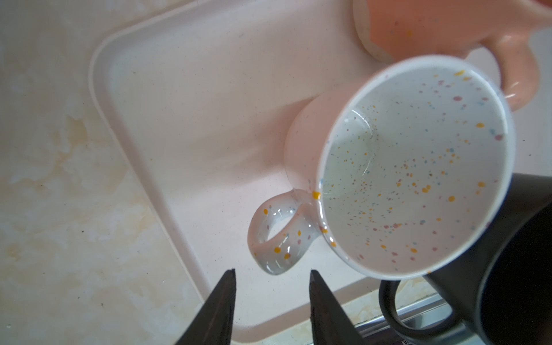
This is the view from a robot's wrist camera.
[request] Which side of the white speckled cup do I put my fingers on to slide it closer to the gripper, right or left, in the camera view?
[reply] right
[request] Relative to the white speckled cup, which way, left or right in the camera view, is the gripper's sideways misalignment?
[reply] left
